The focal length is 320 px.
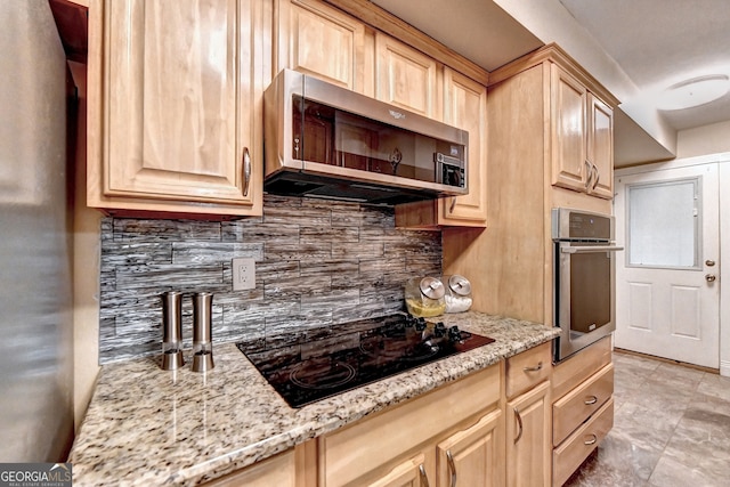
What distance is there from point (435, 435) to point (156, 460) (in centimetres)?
76

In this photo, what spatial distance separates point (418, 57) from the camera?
1.43 meters

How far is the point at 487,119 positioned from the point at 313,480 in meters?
1.80

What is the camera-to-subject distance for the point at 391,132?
1.18 m

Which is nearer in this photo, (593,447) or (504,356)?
(504,356)

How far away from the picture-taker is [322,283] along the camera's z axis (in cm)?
149

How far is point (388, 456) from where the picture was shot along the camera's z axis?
2.89 ft

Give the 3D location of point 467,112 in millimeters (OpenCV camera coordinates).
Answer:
(532, -683, 1661)

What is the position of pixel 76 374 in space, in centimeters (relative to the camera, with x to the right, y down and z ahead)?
(-89, 40, 98)

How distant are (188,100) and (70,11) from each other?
1.01 ft

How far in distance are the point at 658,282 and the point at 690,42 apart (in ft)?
8.21

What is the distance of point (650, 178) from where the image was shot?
11.7 feet

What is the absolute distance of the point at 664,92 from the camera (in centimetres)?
241

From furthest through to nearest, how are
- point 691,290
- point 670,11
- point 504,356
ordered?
1. point 691,290
2. point 670,11
3. point 504,356

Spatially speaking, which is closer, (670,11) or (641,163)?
(670,11)

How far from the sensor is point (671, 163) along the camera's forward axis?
3.44 meters

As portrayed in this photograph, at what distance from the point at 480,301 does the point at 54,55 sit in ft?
6.25

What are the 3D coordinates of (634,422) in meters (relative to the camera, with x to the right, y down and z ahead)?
(1.95, 1.30, 2.31)

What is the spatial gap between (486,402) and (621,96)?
8.36 ft

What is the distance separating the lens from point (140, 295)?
3.52ft

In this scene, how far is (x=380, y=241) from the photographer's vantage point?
1701mm

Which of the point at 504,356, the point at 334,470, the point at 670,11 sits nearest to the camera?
the point at 334,470
